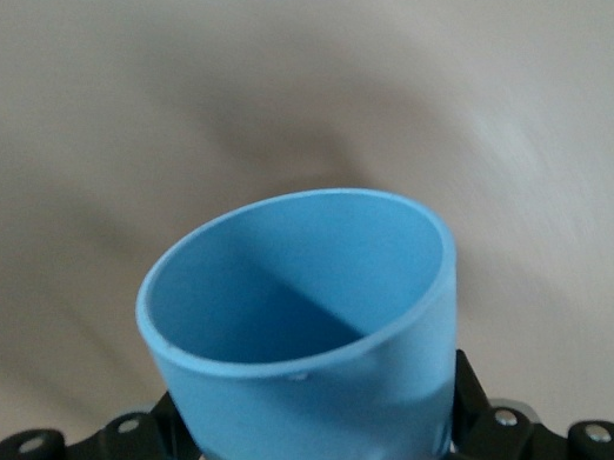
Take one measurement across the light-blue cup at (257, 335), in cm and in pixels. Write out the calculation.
True span ≈ 7.0 cm
Endpoints: (142, 335), (454, 335)
Span in pixels = 454 - 142 = 312 px
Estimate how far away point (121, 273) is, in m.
0.226
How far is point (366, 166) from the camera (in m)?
0.205
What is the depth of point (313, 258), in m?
0.147
